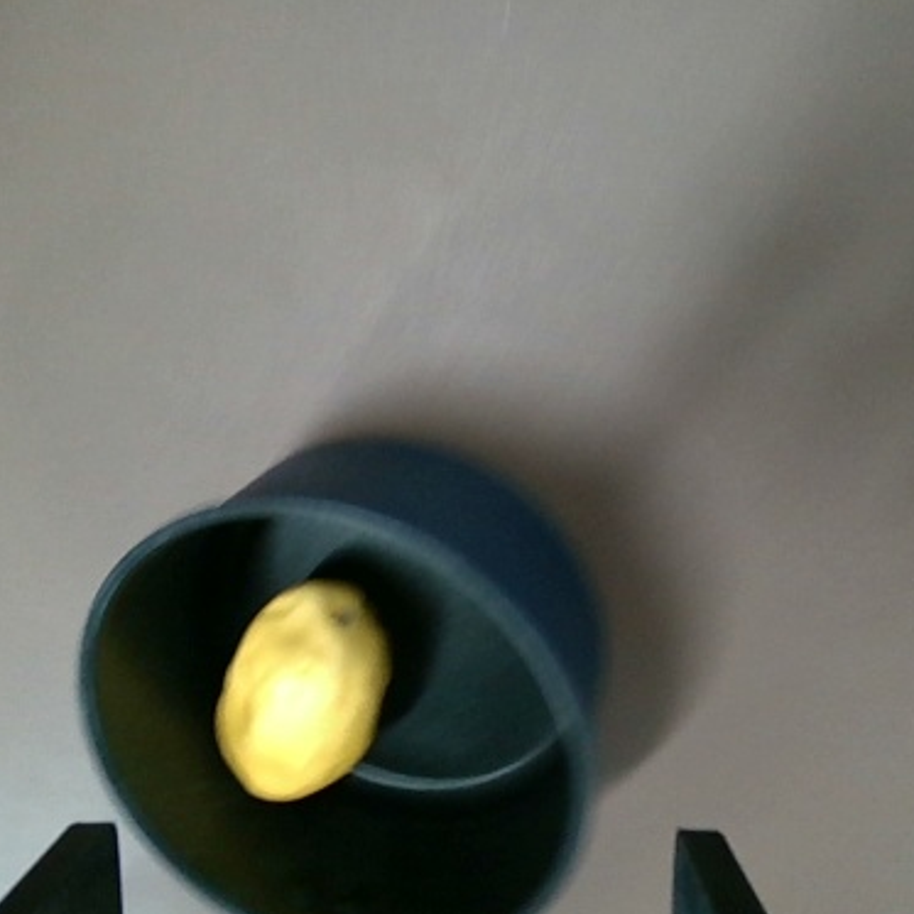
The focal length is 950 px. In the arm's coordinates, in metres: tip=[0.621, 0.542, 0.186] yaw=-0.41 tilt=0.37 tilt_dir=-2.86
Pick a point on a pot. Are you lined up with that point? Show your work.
Pot: pixel (513, 574)
Where the gripper would land: (530, 600)
Error right in the image ≈ -0.008 m
Error up in the image ≈ -0.001 m
Image right, in the arm's axes = (cos(yaw), sin(yaw)) = (cos(-0.41), sin(-0.41)) = (0.917, -0.399)
Image up, in the arm's axes = (-sin(yaw), cos(yaw)) = (0.399, 0.917)
Move = error right × image right + error up × image up = -0.008 × (0.917, -0.399) + (-0.001) × (0.399, 0.917) = (-0.008, 0.002) m
New position = tip + move = (0.621, 0.542) + (-0.008, 0.002) = (0.613, 0.544) m
Distance to move = √((-0.008)² + 0.002²) = 0.008 m
Lined up (within 0.02 m)? 0.008 < 0.02, so yes
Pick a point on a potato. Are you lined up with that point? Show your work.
Potato: pixel (302, 689)
Where the gripper would land: (530, 600)
Error right in the image ≈ -0.084 m
Error up in the image ≈ -0.057 m
Image right, in the arm's axes = (cos(yaw), sin(yaw)) = (cos(-0.41), sin(-0.41)) = (0.917, -0.399)
Image up, in the arm's axes = (-sin(yaw), cos(yaw)) = (0.399, 0.917)
Move = error right × image right + error up × image up = -0.084 × (0.917, -0.399) + (-0.057) × (0.399, 0.917) = (-0.100, -0.019) m
New position = tip + move = (0.621, 0.542) + (-0.100, -0.019) = (0.521, 0.523) m
Distance to move = √((-0.100)² + (-0.019)²) = 0.102 m
Lined up (within 0.02 m)? 0.102 ≥ 0.02, so no
